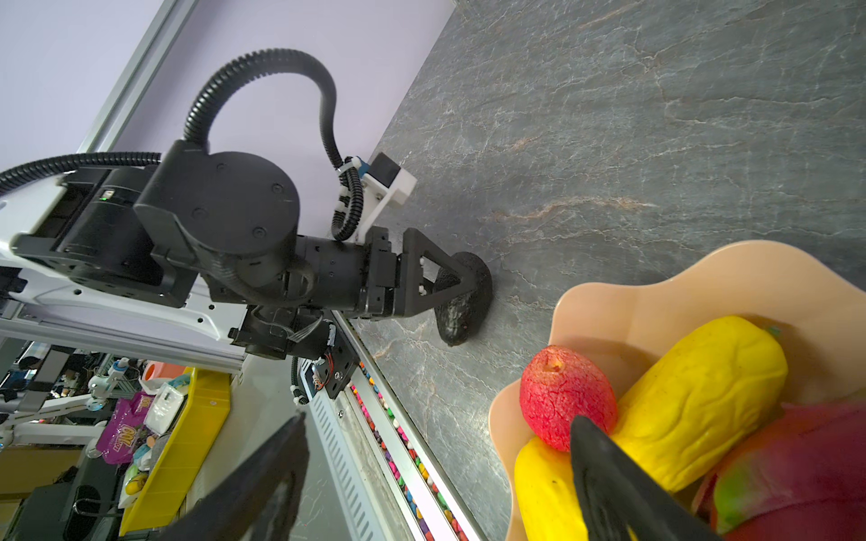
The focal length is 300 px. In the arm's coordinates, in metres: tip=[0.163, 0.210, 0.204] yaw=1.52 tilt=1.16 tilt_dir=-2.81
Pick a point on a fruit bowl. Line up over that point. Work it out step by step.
Fruit bowl: pixel (656, 300)
Going straight down, the gripper lands at: (607, 447)
Error right in the picture ≈ 0.063 m
Error up in the picture ≈ 0.075 m
Picture right, in the arm's axes = (cos(yaw), sin(yaw)) = (cos(1.52), sin(1.52)) = (0.051, 0.999)
Picture up, in the arm's axes = (-sin(yaw), cos(yaw)) = (-0.999, 0.051)
Move = error right × picture right + error up × picture up = 0.063 × (0.051, 0.999) + 0.075 × (-0.999, 0.051) = (-0.072, 0.067) m
Goal = tip + move = (0.163, 0.210) + (-0.072, 0.067) = (0.091, 0.277) m
Length of the move = √((-0.072)² + 0.067²) = 0.098 m
Lined up already (within 0.02 m)? 0.098 ≥ 0.02, so no
